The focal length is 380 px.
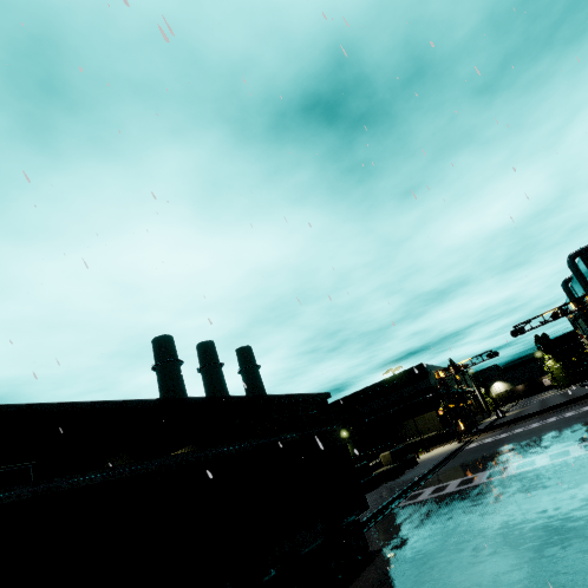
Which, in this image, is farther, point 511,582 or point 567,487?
point 567,487

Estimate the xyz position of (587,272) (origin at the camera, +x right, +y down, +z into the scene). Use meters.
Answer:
(37.28, -2.60, 45.74)

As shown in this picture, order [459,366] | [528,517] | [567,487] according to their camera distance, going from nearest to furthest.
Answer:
[528,517], [567,487], [459,366]

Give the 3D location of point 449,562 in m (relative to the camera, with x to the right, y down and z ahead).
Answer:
(3.69, 6.30, 8.29)

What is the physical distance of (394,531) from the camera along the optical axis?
12898mm

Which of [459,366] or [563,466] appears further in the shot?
[459,366]

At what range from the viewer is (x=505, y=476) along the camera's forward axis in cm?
1521

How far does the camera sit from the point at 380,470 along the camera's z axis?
91.3 ft

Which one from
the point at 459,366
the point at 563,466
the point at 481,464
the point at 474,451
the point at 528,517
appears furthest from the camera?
the point at 459,366

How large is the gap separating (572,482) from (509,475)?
4.71 metres

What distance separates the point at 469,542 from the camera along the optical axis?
9087 mm

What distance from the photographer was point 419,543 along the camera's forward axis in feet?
34.5

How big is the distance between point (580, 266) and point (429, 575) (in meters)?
53.4

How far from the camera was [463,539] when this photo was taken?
31.2 feet

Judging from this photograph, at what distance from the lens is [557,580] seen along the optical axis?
5.82 metres

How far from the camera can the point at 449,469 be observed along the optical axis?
77.5 feet

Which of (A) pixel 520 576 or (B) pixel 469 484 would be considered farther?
(B) pixel 469 484

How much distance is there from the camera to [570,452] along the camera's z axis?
49.5ft

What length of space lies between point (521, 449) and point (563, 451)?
5.61m

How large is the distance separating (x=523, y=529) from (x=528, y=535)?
0.52 meters

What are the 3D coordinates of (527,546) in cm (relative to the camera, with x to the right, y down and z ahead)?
(509, 547, 759)

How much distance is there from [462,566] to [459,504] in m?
6.31

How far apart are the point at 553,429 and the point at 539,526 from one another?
20.4 metres
